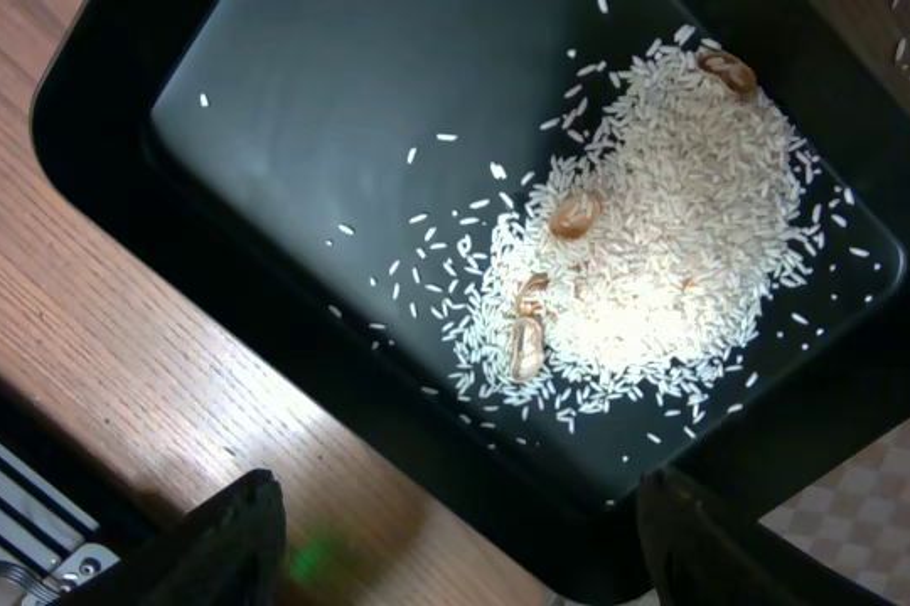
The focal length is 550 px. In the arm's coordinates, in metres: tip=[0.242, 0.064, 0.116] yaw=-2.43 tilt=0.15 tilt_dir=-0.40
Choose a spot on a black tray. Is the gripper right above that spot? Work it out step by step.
Black tray: pixel (337, 81)
Spot straight below the gripper: (476, 292)
Gap right in the image ≈ -0.050 m
Gap up in the image ≈ 0.076 m
Image right, in the arm's axes = (cos(yaw), sin(yaw)) = (cos(-2.43), sin(-2.43)) = (-0.757, -0.653)
Image up, in the arm's axes = (-sin(yaw), cos(yaw)) = (0.653, -0.757)
Move = gap right × image right + gap up × image up = -0.050 × (-0.757, -0.653) + 0.076 × (0.653, -0.757) = (0.087, -0.025) m
New position = tip + move = (0.242, 0.064) + (0.087, -0.025) = (0.329, 0.039) m
Length of the move = √(0.087² + (-0.025)²) = 0.091 m
Lined up (within 0.02 m)? 0.091 ≥ 0.02, so no
